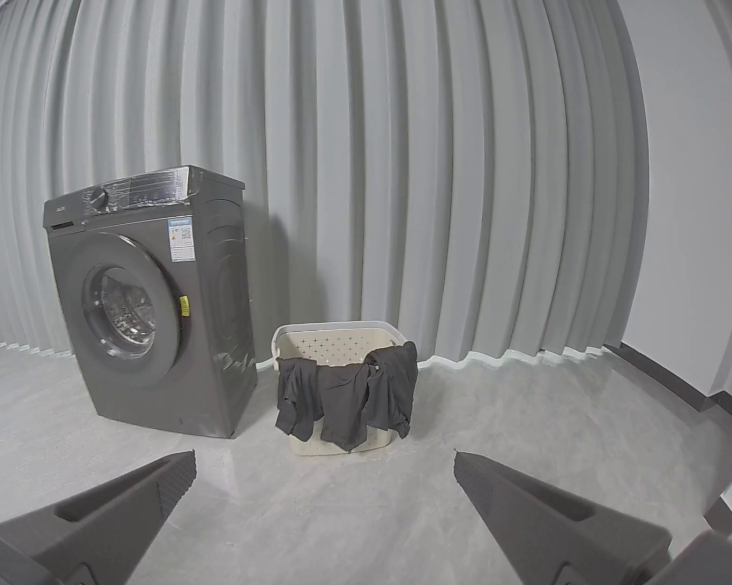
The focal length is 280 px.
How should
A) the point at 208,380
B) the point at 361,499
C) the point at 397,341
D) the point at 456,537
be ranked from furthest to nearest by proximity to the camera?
the point at 397,341 → the point at 208,380 → the point at 361,499 → the point at 456,537

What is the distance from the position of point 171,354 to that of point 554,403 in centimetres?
145.9

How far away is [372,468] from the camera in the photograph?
73.5cm

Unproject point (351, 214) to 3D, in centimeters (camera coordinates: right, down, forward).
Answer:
(-5.5, -32.1, 113.0)

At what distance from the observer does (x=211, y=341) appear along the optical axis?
2.224 feet

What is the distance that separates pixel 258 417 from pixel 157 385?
38.3cm

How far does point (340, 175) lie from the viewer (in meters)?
1.102

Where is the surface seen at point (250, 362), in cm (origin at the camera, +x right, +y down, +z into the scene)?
(-44.7, 27.3, 100.3)

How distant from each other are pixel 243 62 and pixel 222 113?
24.0cm

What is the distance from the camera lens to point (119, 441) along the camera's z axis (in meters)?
0.641

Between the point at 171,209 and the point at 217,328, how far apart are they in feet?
1.158

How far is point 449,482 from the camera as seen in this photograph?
691 millimetres

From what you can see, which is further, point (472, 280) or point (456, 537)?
point (472, 280)

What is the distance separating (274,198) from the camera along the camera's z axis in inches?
44.15

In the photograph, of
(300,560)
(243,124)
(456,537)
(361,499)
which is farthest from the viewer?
(243,124)

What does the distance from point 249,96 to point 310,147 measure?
0.346 m

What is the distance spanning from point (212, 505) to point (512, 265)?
1498 millimetres

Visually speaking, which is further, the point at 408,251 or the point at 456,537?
the point at 408,251

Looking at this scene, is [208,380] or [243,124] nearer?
[208,380]

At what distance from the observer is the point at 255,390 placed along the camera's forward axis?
3.495 feet

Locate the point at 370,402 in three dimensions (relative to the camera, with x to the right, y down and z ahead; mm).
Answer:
(17, 277, 673)

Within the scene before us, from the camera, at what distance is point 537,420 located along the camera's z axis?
95.8cm

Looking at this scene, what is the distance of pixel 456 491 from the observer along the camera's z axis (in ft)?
2.167
